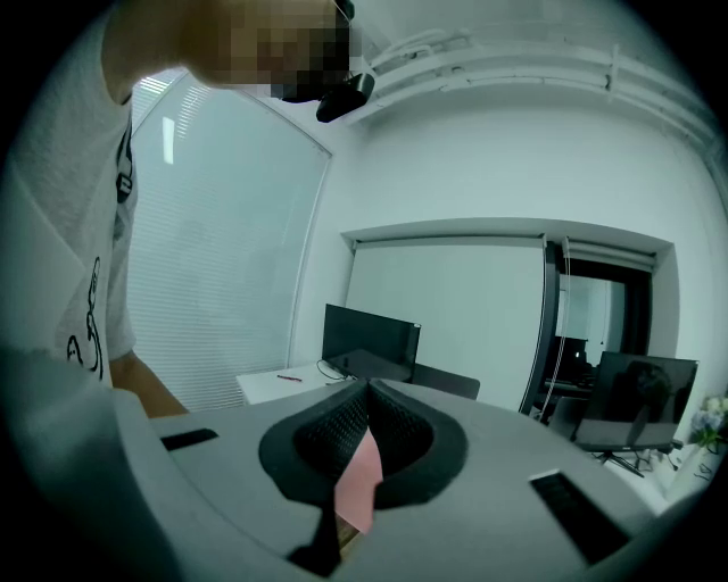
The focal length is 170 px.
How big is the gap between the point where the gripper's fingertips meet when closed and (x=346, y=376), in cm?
111.2

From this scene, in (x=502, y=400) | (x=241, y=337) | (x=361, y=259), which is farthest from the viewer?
(x=361, y=259)

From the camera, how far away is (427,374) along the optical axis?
74.9cm

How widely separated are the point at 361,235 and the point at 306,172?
0.642m

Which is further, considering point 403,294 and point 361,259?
point 361,259

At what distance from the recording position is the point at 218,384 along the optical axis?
0.758 m

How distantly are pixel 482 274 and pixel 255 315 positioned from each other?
1.367 meters

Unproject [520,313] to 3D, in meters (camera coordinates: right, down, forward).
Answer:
(0.817, 0.120, 0.720)

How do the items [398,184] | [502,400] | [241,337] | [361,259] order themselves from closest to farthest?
[502,400]
[241,337]
[398,184]
[361,259]

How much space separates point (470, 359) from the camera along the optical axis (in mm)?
830

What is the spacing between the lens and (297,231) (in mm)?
1104

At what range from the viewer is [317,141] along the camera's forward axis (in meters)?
1.072

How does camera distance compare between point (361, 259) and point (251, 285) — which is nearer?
point (251, 285)

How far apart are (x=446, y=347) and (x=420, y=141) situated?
4.962 ft

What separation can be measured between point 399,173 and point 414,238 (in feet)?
1.696

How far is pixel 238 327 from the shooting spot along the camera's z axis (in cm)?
86.1

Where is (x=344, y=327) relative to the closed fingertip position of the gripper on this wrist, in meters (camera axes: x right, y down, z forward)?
(-0.116, 0.162, 0.857)

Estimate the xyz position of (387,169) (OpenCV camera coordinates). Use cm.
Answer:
(17.3, -96.1, 119.3)

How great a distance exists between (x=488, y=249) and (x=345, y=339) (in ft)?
3.222

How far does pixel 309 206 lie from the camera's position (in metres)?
1.150

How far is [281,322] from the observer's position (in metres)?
1.081

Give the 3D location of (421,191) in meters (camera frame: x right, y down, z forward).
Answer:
(0.361, -0.642, 0.991)

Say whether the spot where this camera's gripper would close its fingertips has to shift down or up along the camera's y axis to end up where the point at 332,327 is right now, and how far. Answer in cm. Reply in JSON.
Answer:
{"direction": "down", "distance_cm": 17.9}

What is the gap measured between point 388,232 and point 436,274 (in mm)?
449

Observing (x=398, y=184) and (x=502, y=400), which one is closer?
(x=502, y=400)

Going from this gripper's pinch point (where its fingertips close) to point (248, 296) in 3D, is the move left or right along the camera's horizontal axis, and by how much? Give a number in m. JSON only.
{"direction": "left", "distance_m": 0.688}

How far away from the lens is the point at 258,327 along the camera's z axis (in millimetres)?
961
